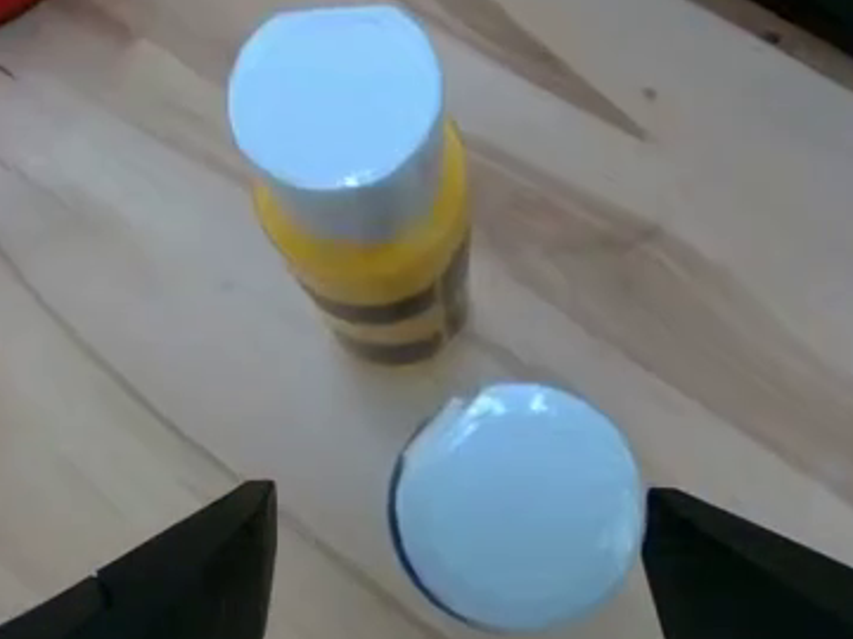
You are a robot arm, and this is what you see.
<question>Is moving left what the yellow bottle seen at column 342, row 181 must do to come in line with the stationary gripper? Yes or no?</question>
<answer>No</answer>
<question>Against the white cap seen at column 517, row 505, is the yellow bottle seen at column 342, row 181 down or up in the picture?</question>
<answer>Up</answer>
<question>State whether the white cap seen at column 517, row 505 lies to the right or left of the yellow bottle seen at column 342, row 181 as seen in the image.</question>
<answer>Right</answer>
